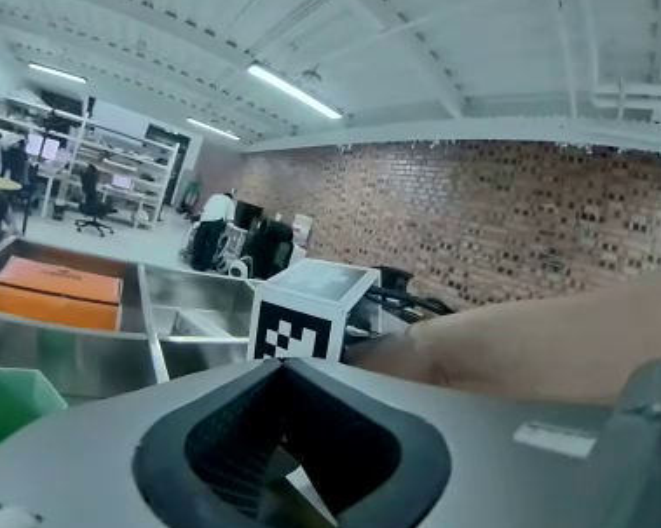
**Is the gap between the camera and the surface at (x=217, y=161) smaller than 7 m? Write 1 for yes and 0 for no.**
1

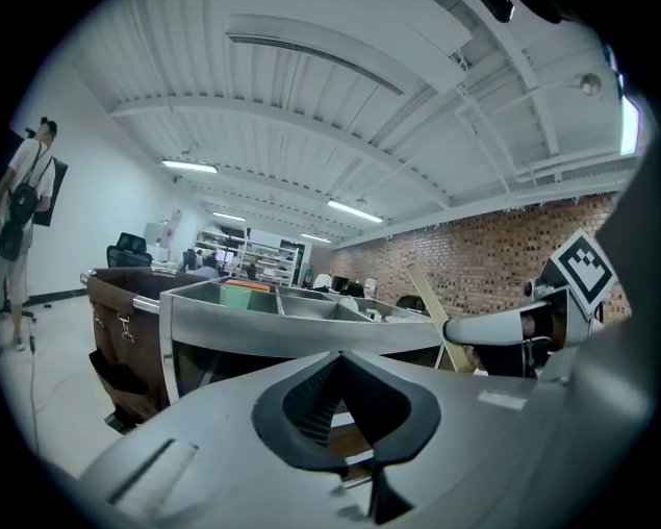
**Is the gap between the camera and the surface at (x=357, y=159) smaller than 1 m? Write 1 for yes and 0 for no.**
0

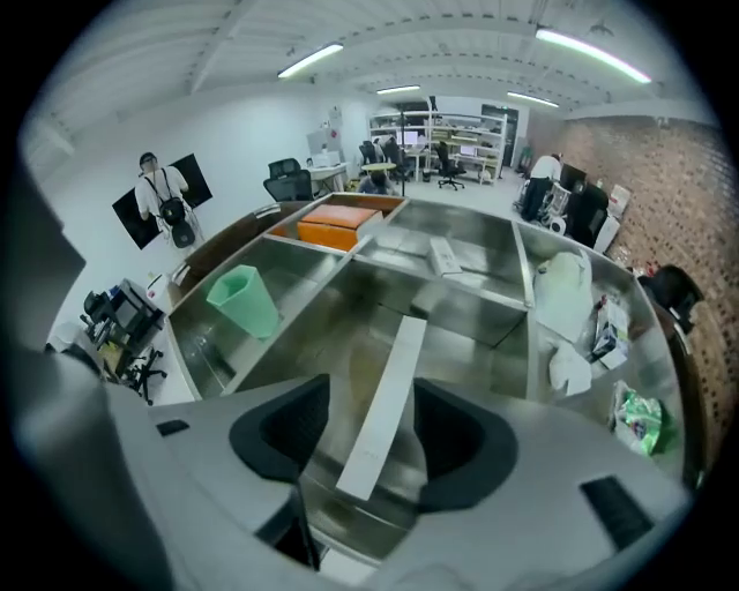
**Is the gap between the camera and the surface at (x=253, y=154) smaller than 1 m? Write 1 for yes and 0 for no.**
0

